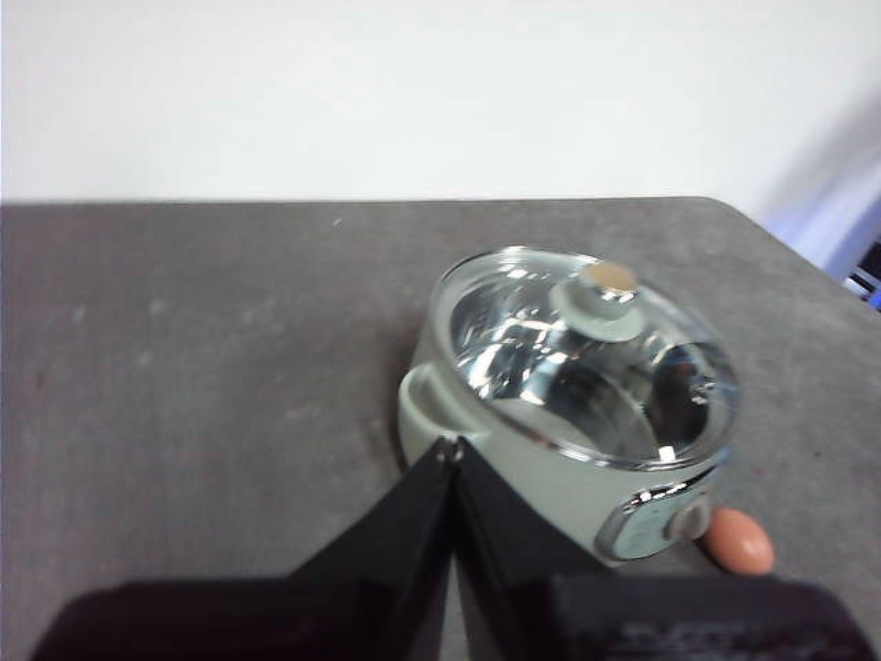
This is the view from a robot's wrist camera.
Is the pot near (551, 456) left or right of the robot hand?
right

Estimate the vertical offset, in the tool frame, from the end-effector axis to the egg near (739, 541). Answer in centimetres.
25.4 cm down

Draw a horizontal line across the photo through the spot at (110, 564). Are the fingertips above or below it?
above

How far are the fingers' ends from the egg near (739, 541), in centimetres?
44.4 cm

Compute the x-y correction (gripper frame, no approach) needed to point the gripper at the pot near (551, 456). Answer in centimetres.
6.0 cm right, 13.0 cm down

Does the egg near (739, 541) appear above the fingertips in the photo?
no

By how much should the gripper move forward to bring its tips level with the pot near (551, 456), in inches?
8.3 in

